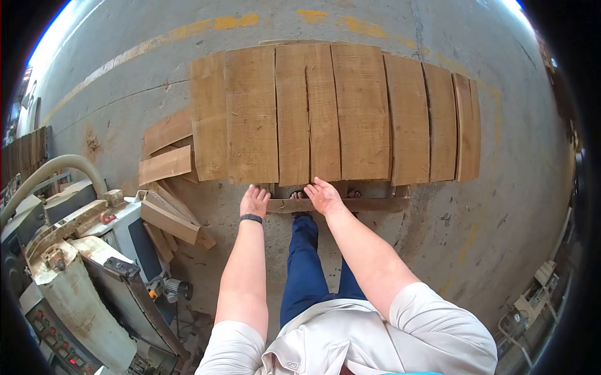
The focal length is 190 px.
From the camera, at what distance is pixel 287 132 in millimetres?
616

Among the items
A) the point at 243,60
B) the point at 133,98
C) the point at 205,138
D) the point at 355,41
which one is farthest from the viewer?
the point at 133,98

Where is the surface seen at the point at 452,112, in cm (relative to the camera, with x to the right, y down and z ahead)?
(69.3, -37.5, 57.4)

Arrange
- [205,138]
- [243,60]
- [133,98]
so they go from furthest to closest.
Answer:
1. [133,98]
2. [205,138]
3. [243,60]

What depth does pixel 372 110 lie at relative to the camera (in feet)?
1.908

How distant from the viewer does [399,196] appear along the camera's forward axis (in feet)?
3.628

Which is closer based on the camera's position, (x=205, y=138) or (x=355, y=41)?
(x=205, y=138)

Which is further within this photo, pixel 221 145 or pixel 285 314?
pixel 221 145

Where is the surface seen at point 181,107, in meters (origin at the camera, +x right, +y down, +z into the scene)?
(-0.737, -0.591, 0.999)

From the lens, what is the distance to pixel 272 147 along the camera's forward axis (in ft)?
2.082

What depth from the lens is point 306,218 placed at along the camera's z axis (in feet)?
3.685

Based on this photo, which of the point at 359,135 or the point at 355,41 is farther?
the point at 355,41

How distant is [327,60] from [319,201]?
0.486 metres

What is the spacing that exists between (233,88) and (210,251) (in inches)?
50.58

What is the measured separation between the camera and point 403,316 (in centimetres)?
22.4

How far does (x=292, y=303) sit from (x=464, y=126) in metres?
1.052

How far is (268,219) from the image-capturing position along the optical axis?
49.11 inches

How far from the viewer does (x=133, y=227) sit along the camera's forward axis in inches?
38.33

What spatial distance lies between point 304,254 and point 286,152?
411 millimetres

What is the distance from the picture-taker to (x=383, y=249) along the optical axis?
36.8 centimetres

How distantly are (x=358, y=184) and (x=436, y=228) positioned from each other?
3.020ft

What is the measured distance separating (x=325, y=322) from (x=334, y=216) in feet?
0.927

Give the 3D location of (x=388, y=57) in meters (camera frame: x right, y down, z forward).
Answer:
(0.347, -0.521, 0.510)
